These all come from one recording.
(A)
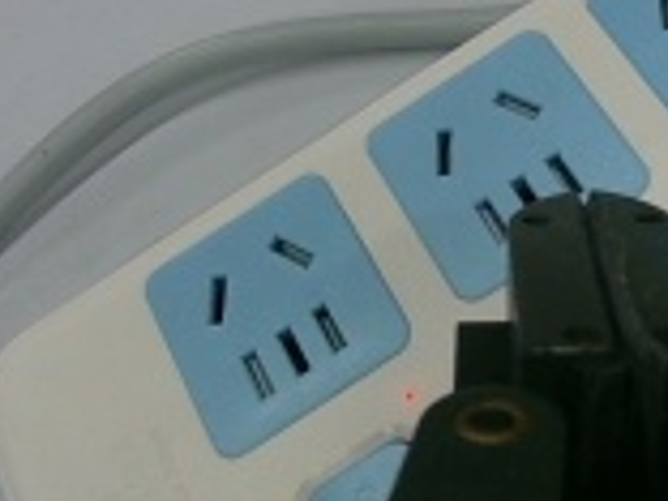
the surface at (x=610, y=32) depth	14.1 cm.
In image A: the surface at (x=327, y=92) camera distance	19.3 cm.
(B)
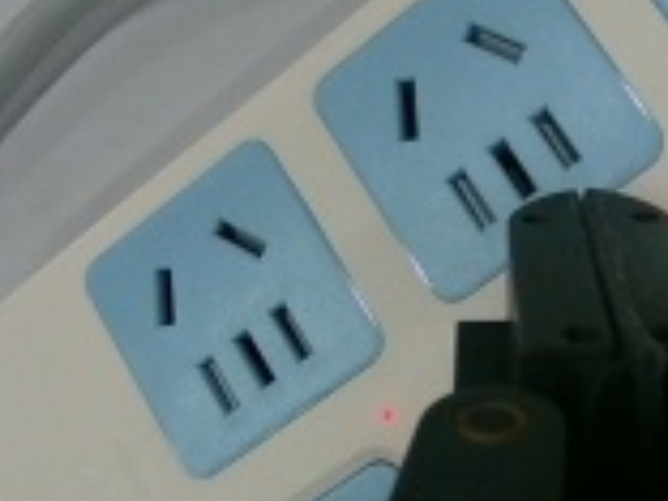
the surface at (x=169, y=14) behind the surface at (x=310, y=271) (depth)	4.8 cm.
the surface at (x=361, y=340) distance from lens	11.9 cm.
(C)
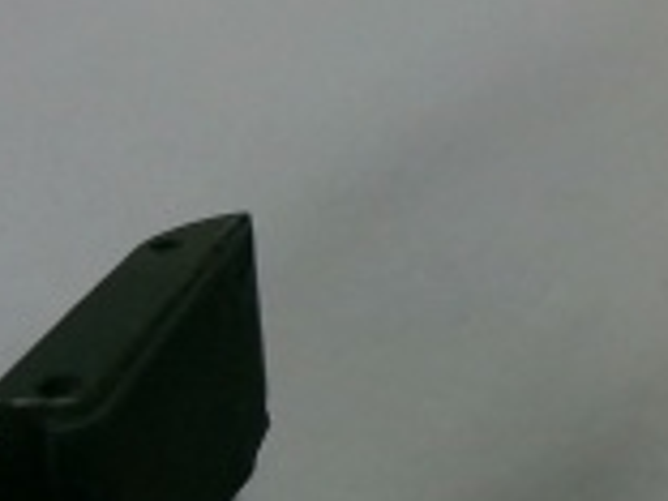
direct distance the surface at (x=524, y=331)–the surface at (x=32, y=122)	11.7 cm.
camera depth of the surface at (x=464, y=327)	16.4 cm.
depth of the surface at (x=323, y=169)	18.7 cm.
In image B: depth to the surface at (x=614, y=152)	10.5 cm.
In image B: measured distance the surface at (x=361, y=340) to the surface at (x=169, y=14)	8.0 cm.
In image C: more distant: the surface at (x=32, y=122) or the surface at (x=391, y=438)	The surface at (x=32, y=122).
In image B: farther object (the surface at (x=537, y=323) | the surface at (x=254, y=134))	The surface at (x=254, y=134).
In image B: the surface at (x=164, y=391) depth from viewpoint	13.2 cm.
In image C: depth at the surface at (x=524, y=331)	16.0 cm.
